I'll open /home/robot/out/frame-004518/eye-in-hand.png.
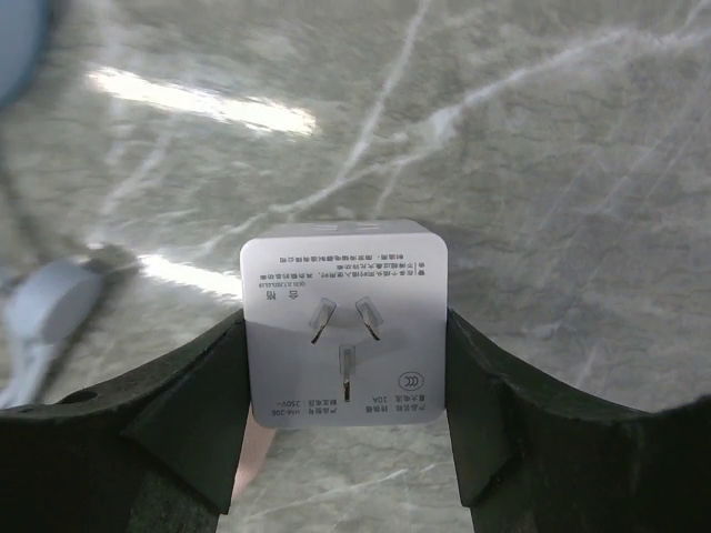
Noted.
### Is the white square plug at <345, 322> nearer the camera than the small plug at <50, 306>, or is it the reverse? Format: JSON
{"answer": "white square plug"}

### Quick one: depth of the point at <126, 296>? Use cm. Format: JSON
{"answer_cm": 21.1}

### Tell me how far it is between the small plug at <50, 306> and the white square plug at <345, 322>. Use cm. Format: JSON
{"answer_cm": 13.4}

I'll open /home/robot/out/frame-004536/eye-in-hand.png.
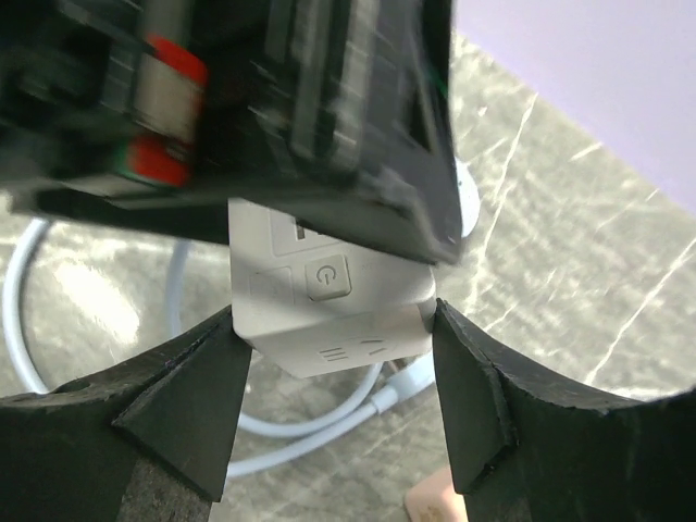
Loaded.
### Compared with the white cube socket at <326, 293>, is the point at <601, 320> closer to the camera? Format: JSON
{"answer": false}

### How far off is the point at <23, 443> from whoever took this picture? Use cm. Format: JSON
{"answer_cm": 5.0}

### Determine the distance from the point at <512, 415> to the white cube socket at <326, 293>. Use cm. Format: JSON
{"answer_cm": 6.4}

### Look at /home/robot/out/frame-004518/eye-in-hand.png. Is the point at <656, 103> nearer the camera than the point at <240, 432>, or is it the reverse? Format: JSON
{"answer": "point at <240, 432>"}

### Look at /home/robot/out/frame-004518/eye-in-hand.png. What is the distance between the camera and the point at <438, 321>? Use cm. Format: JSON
{"answer_cm": 12.9}

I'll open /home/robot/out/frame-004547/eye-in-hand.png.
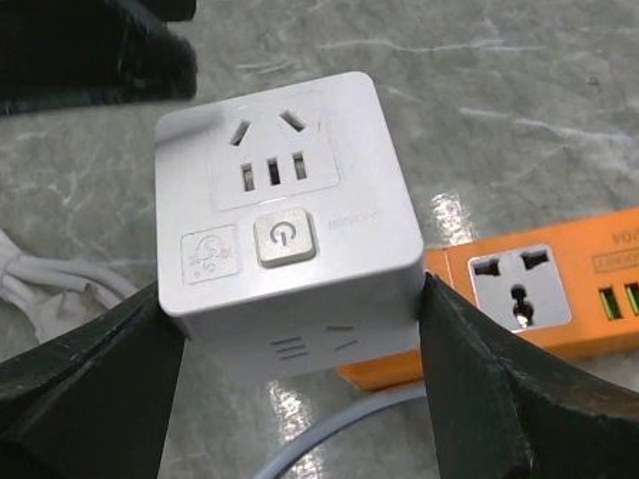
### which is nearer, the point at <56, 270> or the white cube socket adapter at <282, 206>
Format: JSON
{"answer": "white cube socket adapter at <282, 206>"}

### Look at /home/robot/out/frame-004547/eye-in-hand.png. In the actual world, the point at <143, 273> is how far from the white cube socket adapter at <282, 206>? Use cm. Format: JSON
{"answer_cm": 21.6}

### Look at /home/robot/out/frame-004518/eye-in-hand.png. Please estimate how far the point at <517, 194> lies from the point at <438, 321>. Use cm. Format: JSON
{"answer_cm": 8.8}

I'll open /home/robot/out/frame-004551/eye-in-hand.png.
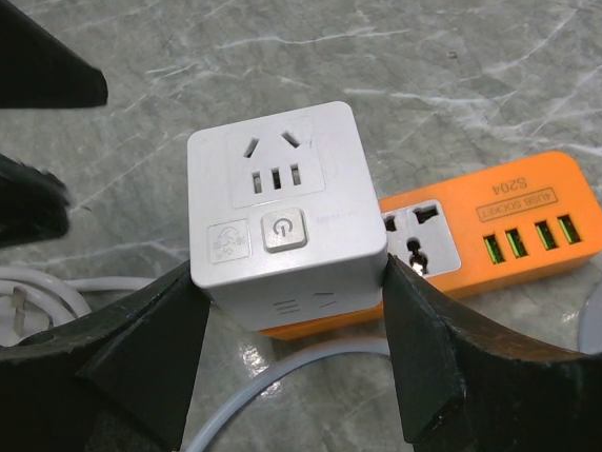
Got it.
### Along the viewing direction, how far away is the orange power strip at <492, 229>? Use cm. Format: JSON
{"answer_cm": 17.7}

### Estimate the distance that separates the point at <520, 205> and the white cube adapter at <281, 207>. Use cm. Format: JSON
{"answer_cm": 11.2}

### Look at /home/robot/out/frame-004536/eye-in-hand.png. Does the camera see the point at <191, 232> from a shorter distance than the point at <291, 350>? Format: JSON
{"answer": false}

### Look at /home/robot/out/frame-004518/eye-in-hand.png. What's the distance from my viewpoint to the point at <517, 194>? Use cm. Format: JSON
{"answer_cm": 18.9}

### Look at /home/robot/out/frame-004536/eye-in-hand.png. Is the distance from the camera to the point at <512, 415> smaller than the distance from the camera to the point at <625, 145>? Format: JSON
{"answer": true}

